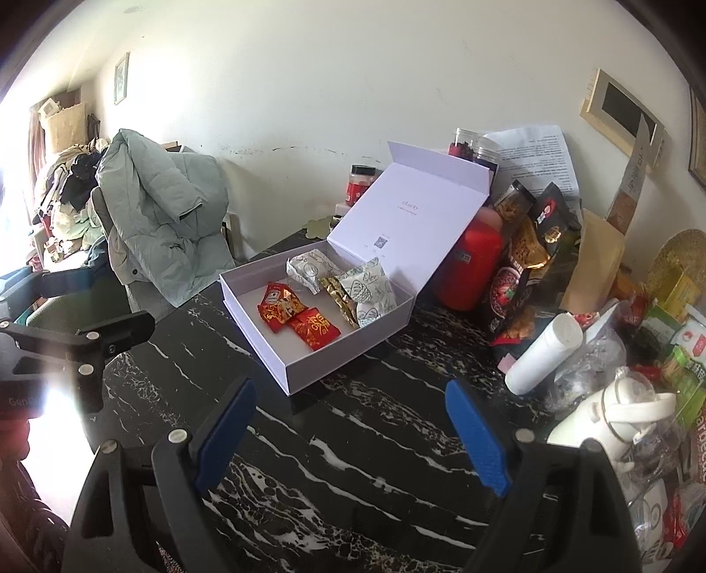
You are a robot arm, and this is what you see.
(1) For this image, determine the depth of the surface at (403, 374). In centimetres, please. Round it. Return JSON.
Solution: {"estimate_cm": 36}
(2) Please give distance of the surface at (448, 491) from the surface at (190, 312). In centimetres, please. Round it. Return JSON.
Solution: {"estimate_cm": 46}
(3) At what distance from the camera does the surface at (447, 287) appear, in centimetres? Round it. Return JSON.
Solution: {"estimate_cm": 46}
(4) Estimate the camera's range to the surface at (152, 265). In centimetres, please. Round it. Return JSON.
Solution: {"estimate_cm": 65}
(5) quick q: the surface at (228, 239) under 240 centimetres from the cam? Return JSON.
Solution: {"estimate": true}
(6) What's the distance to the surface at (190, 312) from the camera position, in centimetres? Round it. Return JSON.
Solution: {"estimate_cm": 41}
